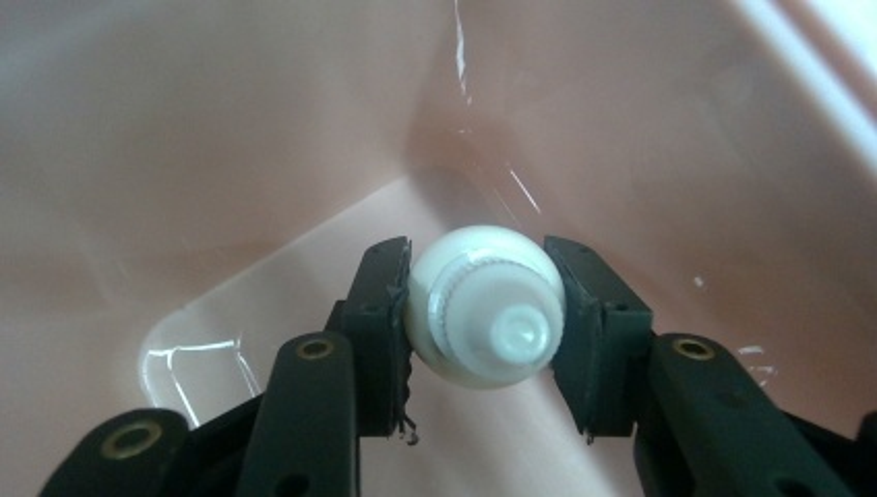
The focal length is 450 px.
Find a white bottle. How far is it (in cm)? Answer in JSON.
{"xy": [485, 307], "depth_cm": 7.5}
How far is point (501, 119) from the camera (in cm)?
15.7
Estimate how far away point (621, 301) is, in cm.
7.7
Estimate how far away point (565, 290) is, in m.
0.09
